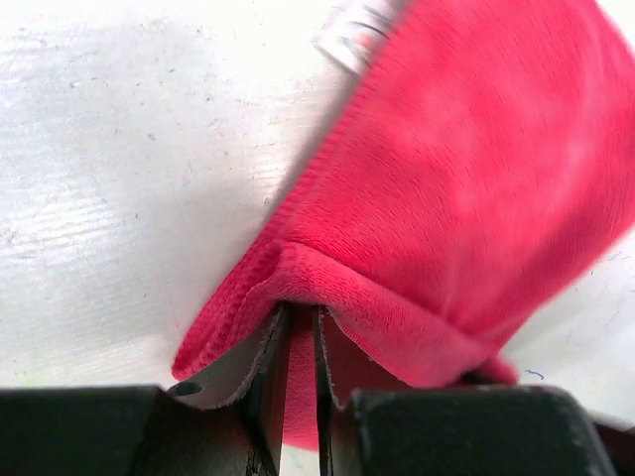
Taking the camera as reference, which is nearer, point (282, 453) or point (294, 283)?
point (294, 283)

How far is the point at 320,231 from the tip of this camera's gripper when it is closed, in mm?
29

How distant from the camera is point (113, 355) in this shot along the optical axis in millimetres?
149

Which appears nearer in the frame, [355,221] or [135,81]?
[135,81]

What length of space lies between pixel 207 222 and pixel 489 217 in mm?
117

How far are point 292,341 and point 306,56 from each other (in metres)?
0.11

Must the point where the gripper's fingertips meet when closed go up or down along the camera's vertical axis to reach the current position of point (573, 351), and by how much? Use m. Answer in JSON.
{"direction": "down", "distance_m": 0.052}

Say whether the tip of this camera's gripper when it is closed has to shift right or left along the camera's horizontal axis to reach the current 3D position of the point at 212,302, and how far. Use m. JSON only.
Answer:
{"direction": "left", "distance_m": 0.035}

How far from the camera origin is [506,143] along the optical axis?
0.508 feet

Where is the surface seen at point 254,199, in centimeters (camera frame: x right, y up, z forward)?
(-2.5, 1.5, 14.2)

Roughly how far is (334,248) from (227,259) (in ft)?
0.14

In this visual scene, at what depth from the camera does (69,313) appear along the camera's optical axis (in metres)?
0.14

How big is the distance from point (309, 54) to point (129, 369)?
0.14 meters

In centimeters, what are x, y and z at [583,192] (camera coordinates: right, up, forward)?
(12.3, 2.3, 18.1)

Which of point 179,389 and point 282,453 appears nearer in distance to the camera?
point 179,389

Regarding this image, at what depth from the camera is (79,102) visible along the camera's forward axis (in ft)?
0.37

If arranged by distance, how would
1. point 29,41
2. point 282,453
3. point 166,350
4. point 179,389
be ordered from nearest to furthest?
point 179,389 → point 29,41 → point 166,350 → point 282,453

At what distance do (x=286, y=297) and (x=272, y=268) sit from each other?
1.2 centimetres

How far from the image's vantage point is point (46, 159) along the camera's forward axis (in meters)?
0.12

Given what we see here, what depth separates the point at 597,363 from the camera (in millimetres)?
282

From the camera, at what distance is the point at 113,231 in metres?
0.13

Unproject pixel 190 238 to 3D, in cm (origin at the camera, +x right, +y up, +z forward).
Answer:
(-4.9, 0.1, 14.0)

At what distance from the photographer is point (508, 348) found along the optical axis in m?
0.23

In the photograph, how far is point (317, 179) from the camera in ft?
0.47

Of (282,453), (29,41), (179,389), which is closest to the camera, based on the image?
(179,389)

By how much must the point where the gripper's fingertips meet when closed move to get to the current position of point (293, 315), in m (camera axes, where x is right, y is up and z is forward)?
(-0.004, -0.005, 0.003)

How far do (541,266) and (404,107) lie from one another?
0.11m
